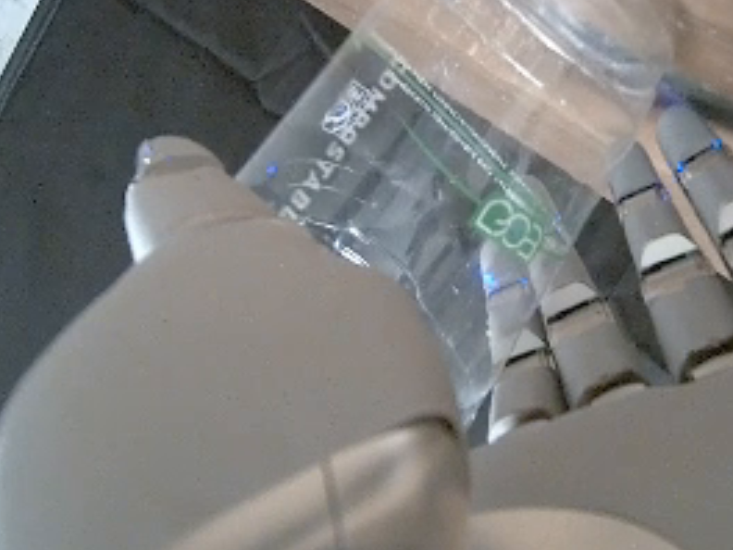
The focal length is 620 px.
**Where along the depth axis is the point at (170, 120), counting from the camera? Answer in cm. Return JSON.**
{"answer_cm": 71.4}

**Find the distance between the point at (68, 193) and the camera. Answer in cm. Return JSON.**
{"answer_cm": 79.1}

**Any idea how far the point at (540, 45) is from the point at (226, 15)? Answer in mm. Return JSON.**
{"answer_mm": 632}

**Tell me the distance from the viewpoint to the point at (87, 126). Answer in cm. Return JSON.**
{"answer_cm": 79.5}

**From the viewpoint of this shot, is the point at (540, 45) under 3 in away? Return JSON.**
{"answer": false}

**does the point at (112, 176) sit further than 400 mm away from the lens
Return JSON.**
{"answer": true}

